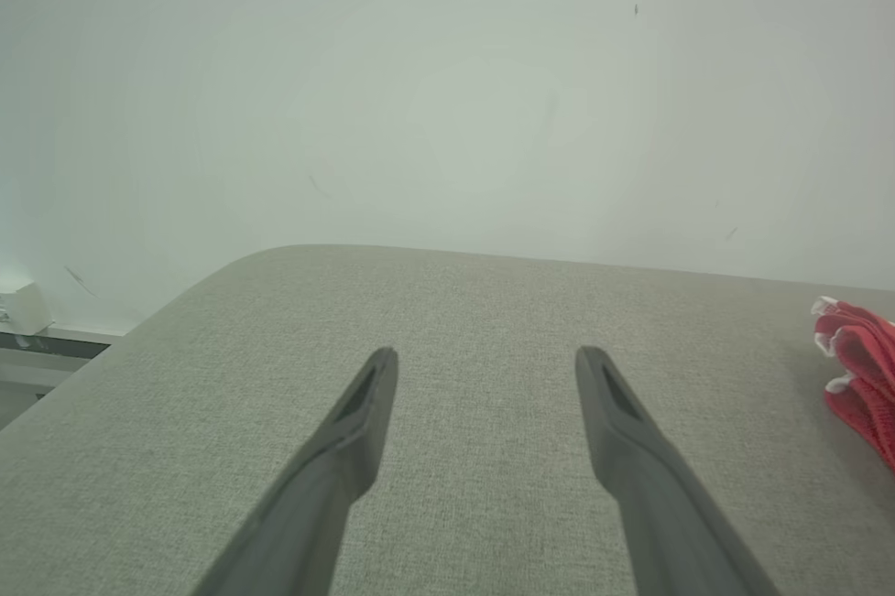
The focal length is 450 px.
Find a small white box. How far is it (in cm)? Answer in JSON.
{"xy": [9, 306], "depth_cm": 72.5}
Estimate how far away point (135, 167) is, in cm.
63.3
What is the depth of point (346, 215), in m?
0.642
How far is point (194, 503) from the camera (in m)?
0.208
